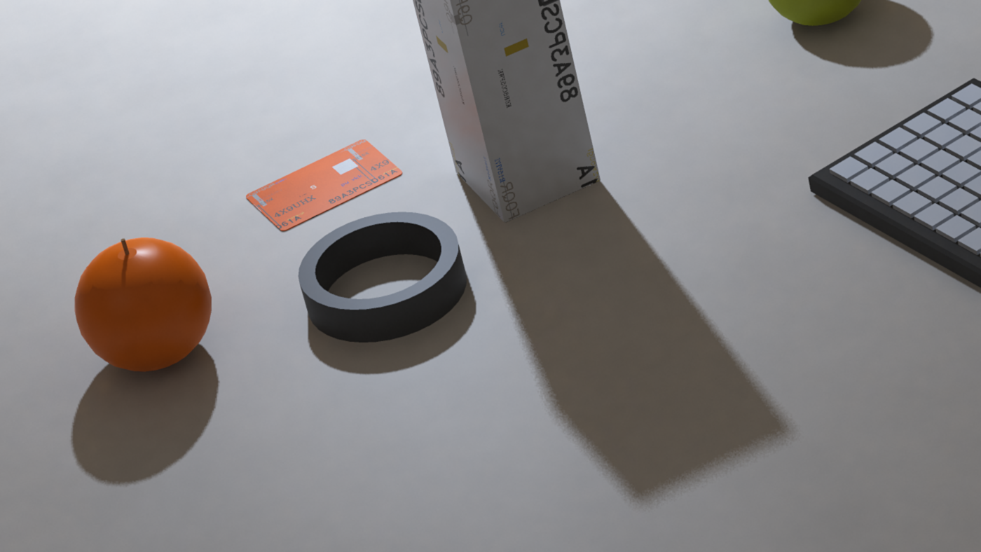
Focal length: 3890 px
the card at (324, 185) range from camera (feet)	7.9
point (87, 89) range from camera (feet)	8.4
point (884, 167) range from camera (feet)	7.4
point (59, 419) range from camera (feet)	7.4
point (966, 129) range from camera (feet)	7.5
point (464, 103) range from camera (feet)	7.5
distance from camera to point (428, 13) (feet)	7.5
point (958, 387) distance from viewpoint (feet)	6.9
